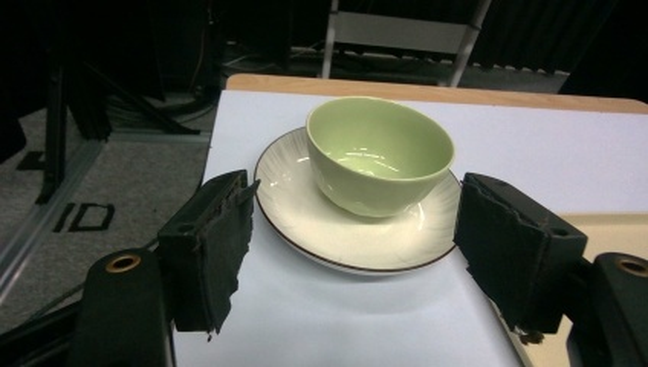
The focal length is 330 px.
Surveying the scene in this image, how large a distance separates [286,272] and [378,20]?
1717mm

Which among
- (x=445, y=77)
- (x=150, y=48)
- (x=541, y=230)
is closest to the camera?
(x=541, y=230)

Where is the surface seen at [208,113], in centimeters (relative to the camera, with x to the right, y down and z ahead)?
(-52.4, -31.7, 150.2)

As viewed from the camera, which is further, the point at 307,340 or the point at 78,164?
the point at 78,164

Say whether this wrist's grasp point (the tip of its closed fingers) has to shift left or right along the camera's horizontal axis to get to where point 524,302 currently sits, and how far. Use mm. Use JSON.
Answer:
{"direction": "right", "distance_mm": 35}

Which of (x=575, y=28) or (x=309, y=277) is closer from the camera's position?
(x=309, y=277)

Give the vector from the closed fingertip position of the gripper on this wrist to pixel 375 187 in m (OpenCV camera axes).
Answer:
(0.025, -0.005, 0.116)

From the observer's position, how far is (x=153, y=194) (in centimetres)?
112.0

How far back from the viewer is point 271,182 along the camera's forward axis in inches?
11.43

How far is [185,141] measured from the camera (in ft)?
4.428

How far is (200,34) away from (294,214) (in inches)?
53.10

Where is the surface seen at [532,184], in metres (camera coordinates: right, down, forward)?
(0.230, 0.000, 0.364)

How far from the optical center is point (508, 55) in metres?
2.249

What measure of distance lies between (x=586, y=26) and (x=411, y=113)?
8.548ft

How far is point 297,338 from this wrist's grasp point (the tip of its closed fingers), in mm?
135

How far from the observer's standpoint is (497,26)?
6.911 feet

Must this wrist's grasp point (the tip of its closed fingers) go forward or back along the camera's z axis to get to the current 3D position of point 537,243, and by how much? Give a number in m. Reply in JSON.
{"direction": "back", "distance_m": 0.044}

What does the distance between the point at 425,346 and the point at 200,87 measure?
5.196 ft

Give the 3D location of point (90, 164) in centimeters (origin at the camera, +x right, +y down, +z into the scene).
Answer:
(-84.1, -7.0, 118.6)

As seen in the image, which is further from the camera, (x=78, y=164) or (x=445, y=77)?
(x=445, y=77)

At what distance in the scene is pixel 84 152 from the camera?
122.7cm

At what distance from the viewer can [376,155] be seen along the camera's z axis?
0.328m

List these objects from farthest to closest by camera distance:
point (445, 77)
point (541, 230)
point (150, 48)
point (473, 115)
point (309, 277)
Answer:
point (445, 77) → point (150, 48) → point (473, 115) → point (309, 277) → point (541, 230)

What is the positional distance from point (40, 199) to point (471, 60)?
2.452 m

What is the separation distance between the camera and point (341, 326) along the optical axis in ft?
0.722

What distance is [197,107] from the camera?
1.508 metres

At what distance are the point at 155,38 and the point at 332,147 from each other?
53.05 inches
